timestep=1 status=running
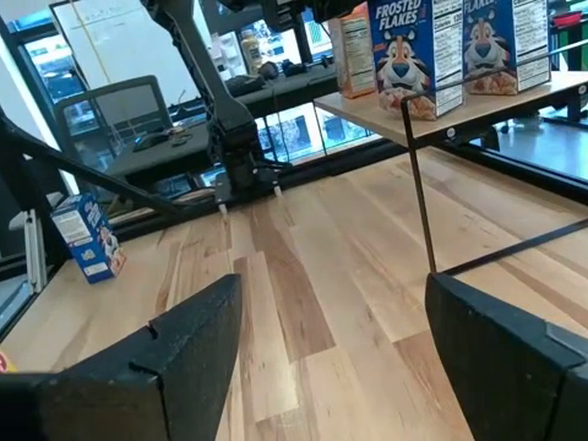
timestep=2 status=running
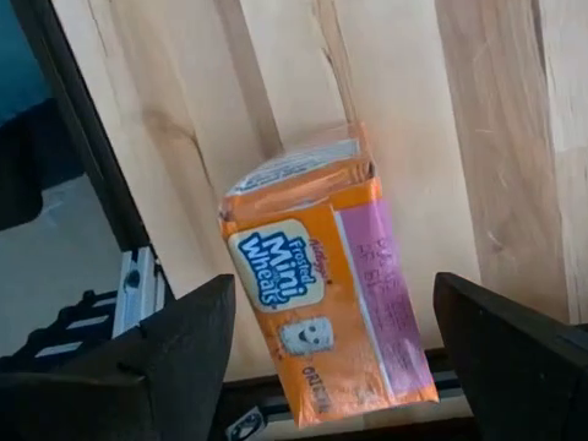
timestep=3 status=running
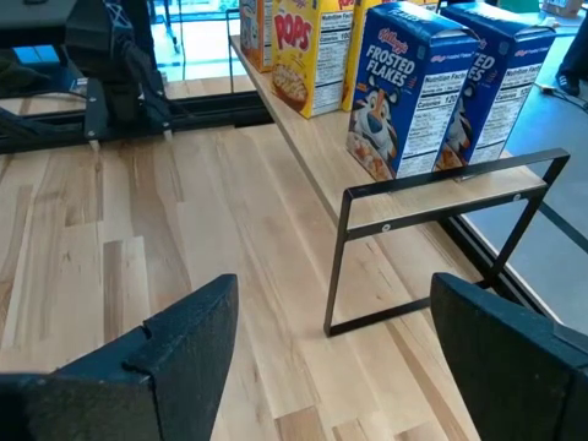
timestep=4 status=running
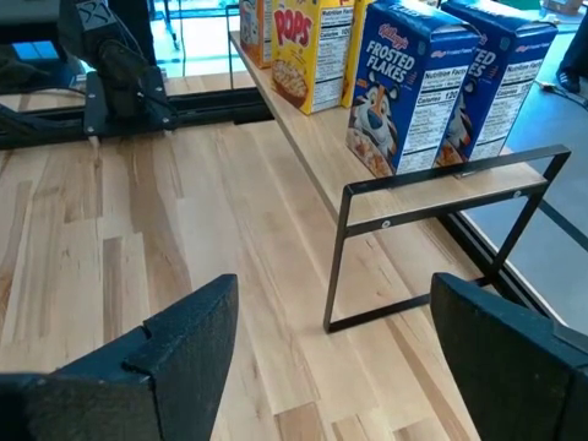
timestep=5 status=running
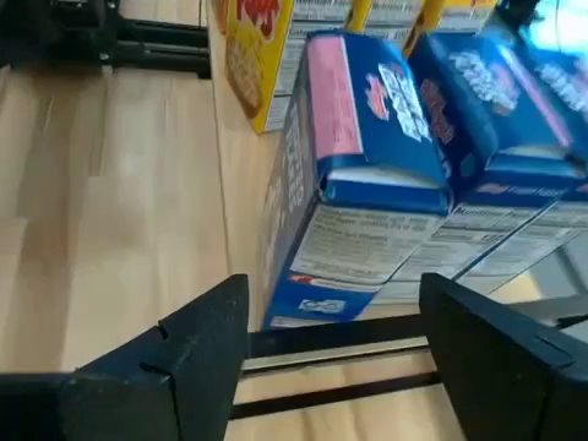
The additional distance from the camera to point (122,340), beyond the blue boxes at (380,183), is 22 cm.
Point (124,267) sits 36 cm from the camera.
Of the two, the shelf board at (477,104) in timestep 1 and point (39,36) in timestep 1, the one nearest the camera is the shelf board at (477,104) in timestep 1.
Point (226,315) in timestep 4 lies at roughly 9 cm from the camera.
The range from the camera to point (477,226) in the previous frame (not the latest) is 49 cm.
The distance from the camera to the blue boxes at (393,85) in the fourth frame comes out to 28 cm.
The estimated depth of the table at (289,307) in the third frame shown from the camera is 42 cm.
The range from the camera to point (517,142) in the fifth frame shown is 13 cm.
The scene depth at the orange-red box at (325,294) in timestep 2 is 10 cm.
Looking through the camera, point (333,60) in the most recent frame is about 14 cm away.
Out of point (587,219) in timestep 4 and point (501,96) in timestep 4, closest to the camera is point (501,96) in timestep 4.
